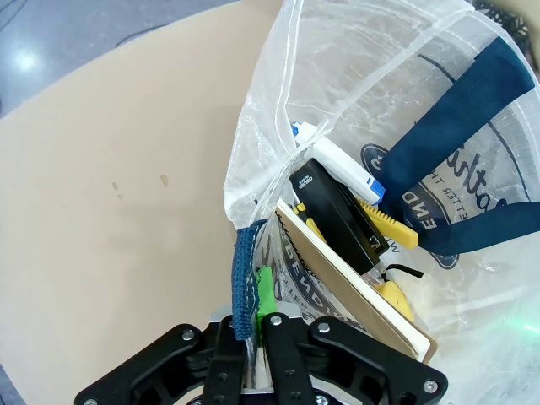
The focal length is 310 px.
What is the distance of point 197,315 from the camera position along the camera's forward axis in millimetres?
325

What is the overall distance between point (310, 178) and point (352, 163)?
0.038 meters

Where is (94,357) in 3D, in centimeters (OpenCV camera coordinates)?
(-21.6, 18.6, 30.3)

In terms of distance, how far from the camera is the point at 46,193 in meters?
0.304

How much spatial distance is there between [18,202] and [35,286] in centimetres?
10.8

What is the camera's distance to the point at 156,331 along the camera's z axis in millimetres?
317

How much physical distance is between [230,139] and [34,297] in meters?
0.322

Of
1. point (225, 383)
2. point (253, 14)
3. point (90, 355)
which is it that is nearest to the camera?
point (225, 383)

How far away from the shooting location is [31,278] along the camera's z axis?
0.296 meters

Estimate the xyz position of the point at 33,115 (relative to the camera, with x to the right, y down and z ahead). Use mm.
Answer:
(-309, -120, 302)

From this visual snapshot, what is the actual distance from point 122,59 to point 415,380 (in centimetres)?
41.1

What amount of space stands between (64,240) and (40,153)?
11.4 cm

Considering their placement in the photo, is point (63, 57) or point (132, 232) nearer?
point (132, 232)

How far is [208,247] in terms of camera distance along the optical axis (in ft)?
1.083

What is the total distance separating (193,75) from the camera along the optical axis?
1.097ft

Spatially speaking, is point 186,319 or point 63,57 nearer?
point 186,319

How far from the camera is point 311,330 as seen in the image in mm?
100

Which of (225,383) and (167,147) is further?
(167,147)

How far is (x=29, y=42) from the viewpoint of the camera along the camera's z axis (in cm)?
107.6

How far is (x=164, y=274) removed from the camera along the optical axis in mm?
322

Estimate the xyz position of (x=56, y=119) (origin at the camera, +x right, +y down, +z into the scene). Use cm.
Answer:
(-26.7, -11.0, 30.8)

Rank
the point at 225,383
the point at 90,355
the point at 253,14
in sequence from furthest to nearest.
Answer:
the point at 253,14 → the point at 90,355 → the point at 225,383

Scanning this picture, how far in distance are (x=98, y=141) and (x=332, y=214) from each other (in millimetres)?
276
